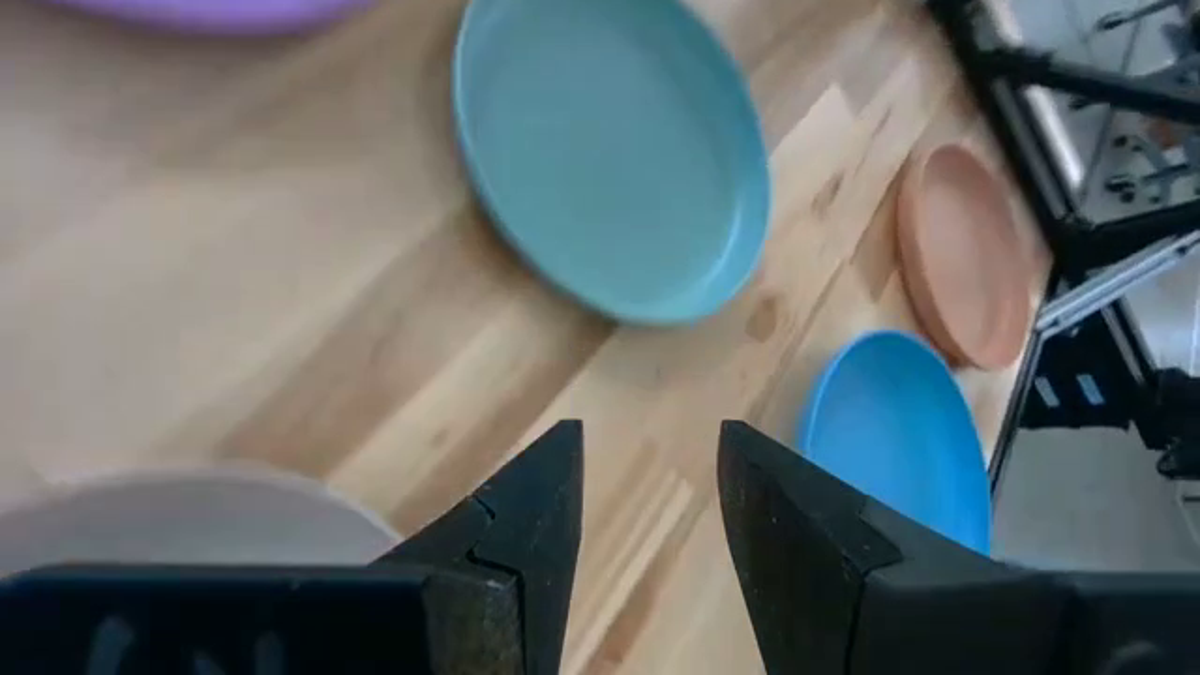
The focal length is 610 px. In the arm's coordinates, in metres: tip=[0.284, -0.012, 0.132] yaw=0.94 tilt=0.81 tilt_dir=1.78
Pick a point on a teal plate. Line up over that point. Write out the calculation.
Teal plate: pixel (610, 137)
Going straight down, the gripper lands at: (407, 466)
Error right in the picture ~ 0.087 m
Error up in the picture ~ 0.162 m
Picture right, in the arm's axes = (cos(yaw), sin(yaw)) = (cos(0.94), sin(0.94)) = (0.590, 0.808)
Picture up, in the arm's axes = (-sin(yaw), cos(yaw)) = (-0.808, 0.590)
Move = error right * picture right + error up * picture up = 0.087 * (0.590, 0.808) + 0.162 * (-0.808, 0.590) = (-0.080, 0.166) m
Target = tip + move = (0.284, -0.012) + (-0.080, 0.166) = (0.204, 0.154) m
Length of the move = sqrt((-0.080)**2 + 0.166**2) = 0.184 m
Lined up already (within 0.02 m)? 0.184 >= 0.02, so no
